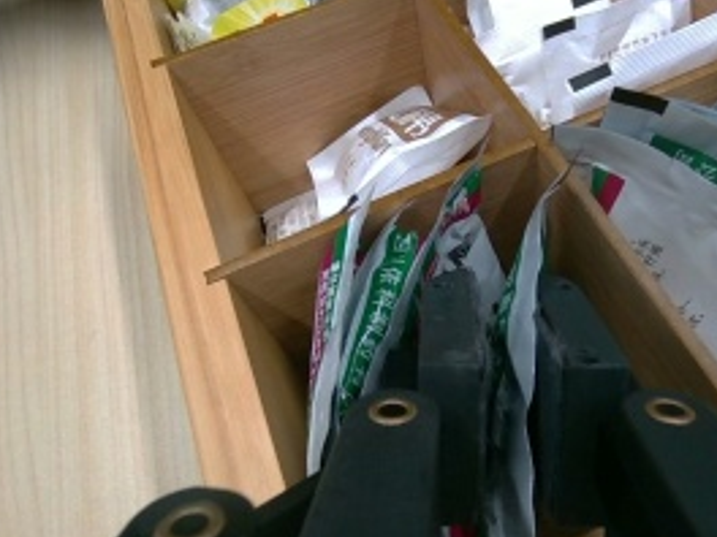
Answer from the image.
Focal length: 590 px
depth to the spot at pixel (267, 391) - 10.9 cm.
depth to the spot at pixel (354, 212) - 11.2 cm.
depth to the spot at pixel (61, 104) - 28.2 cm.
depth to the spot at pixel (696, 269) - 10.9 cm.
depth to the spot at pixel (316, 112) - 18.2 cm.
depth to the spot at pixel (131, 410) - 19.2 cm.
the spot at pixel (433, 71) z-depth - 17.2 cm.
